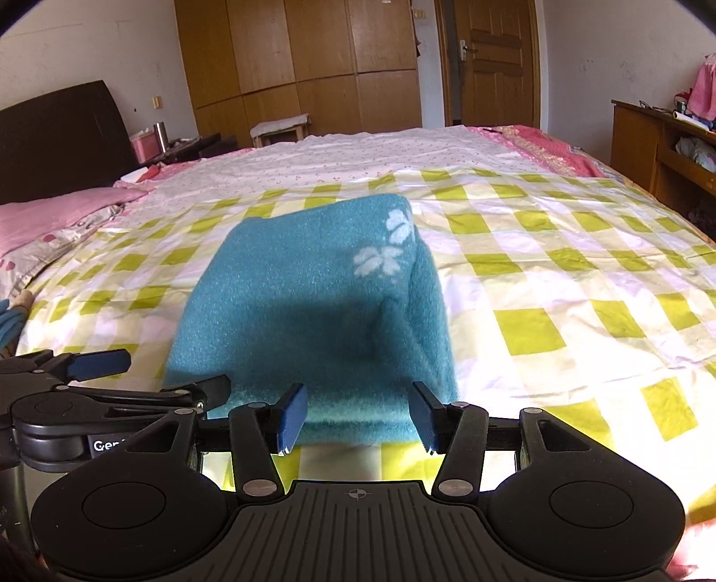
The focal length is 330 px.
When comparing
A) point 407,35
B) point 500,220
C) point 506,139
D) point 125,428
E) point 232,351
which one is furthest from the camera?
point 407,35

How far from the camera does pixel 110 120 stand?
1.099 m

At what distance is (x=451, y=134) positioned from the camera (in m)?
1.002

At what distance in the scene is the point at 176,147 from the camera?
4.863 feet

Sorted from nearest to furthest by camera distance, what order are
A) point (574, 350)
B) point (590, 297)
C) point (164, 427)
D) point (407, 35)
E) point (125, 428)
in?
point (164, 427)
point (125, 428)
point (574, 350)
point (590, 297)
point (407, 35)

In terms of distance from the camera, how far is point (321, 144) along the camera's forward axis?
3.619 feet

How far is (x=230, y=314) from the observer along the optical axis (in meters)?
0.241

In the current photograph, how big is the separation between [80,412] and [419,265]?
24.6 centimetres

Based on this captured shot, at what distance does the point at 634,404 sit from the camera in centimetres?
19.0

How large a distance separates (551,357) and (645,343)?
117 millimetres

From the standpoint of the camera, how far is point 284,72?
1842mm

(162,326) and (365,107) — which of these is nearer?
(162,326)

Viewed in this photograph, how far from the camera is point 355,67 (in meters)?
1.830

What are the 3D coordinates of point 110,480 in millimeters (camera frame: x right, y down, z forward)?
(-51, 35, 48)

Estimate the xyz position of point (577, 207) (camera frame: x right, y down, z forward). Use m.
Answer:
(0.380, -0.179, 0.470)

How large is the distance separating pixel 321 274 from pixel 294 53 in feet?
7.614

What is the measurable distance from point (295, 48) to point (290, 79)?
24.0 cm

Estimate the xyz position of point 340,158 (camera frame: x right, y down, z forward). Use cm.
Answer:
(-5.0, -42.1, 85.6)

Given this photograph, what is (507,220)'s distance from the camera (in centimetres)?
44.7

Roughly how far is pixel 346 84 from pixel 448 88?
3.172 ft

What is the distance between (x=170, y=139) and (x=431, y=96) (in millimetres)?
2043

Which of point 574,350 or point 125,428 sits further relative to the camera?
point 574,350

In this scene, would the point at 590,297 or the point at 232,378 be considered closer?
the point at 232,378
